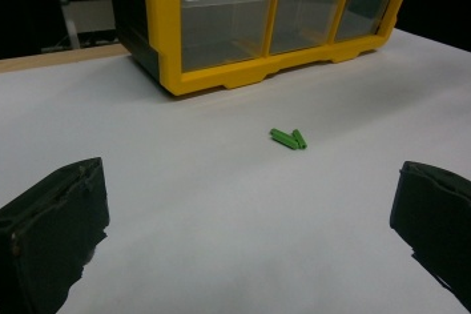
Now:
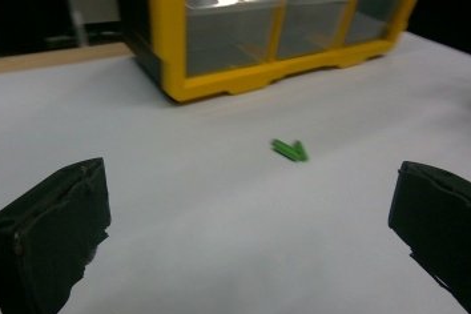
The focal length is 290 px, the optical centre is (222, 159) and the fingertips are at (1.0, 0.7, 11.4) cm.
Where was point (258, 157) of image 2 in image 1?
[256, 147]
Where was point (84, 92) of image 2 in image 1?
[79, 90]
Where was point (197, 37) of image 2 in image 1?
[192, 34]
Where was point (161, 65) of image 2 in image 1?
[158, 59]
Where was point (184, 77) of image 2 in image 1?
[180, 71]
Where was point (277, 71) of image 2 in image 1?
[272, 65]
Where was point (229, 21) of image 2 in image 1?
[224, 18]
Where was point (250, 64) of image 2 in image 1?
[246, 58]
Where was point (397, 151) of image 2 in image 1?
[394, 141]
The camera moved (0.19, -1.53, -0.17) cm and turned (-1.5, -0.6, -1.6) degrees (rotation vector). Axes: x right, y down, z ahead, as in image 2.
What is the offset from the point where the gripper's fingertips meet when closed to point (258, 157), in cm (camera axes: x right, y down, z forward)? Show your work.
Match in image 1: (256, 147)
Lens distortion: small
Without the rotation = (256, 147) rotated by (1.5, 0.6, 1.6) degrees = (260, 140)
Disparity in y = 140 − 157 = -17 px
Pixels from centre = 140 − 159 = -19 px
Depth = (focal length × move down − pixels from centre × move ahead) ÷ disparity = (290 × (-1.53) − (-19) × (-0.17)) ÷ (-17) = (-443.7 − 3.23) ÷ (-17) = -446.93 ÷ (-17) = 26.3 cm
Right of the camera = (x − centre x) × depth ÷ focal length = (258 − 222) × 26.3 ÷ 290 = 3.3 cm
Down from the camera = (y − centre y) × depth ÷ focal length = (157 − 159) × 26.3 ÷ 290 = -0.2 cm
From the fingertips = (right, down, depth) − fingertips = (3.3, -0.2, 26.3) − (1.0, 0.7, 11.4) = (2.3, -0.9, 14.9) cm
Between the fingers? no
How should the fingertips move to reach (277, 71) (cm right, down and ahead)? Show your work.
Match in image 1: (272, 65)
Lens distortion: small
Without the rotation = (272, 65) rotated by (1.5, 0.6, 1.6) degrees = (278, 58)
Disparity in y = 58 − 71 = -13 px
Pixels from centre = 58 − 159 = -101 px
Depth = (focal length × move down − pixels from centre × move ahead) ÷ disparity = (290 × (-1.53) − (-101) × (-0.17)) ÷ (-13) = (-443.7 − 17.17) ÷ (-13) = -460.87 ÷ (-13) = 35.5 cm
Right of the camera = (x − centre x) × depth ÷ focal length = (277 − 222) × 35.5 ÷ 290 = 6.7 cm
Down from the camera = (y − centre y) × depth ÷ focal length = (71 − 159) × 35.5 ÷ 290 = -10.8 cm
From the fingertips = (right, down, depth) − fingertips = (6.7, -10.8, 35.5) − (1.0, 0.7, 11.4) = (5.7, -11.5, 24.1) cm
Between the fingers? no
